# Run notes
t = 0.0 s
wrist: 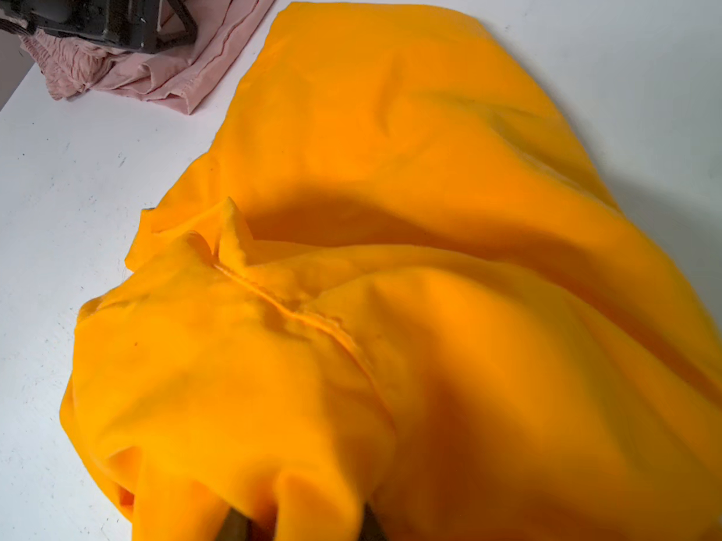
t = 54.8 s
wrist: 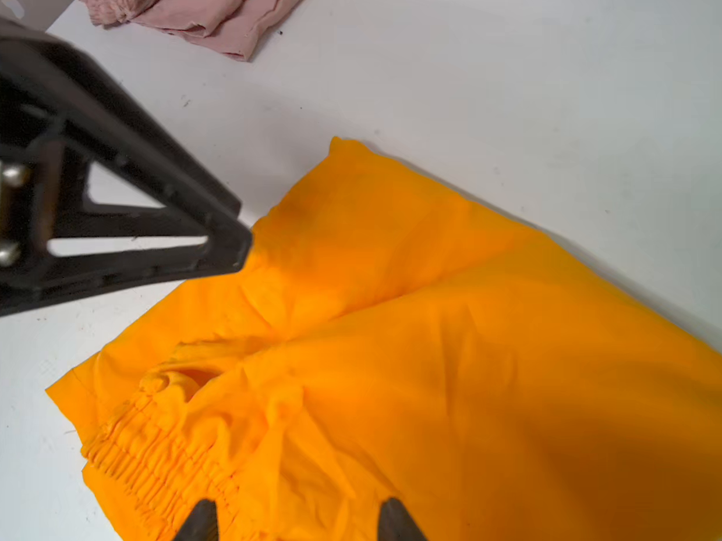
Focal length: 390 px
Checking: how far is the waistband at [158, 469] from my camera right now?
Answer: 18.2 centimeters
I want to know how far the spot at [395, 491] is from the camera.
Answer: 17.4 centimeters
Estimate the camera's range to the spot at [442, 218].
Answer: 22.9 centimeters
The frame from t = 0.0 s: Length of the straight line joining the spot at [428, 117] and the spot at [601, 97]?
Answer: 10.1 centimeters
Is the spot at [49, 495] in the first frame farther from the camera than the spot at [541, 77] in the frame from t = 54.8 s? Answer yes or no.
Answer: no
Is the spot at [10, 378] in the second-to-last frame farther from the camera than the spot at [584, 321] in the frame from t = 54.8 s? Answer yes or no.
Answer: yes
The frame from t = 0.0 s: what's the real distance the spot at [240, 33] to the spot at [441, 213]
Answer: 27.8 centimeters
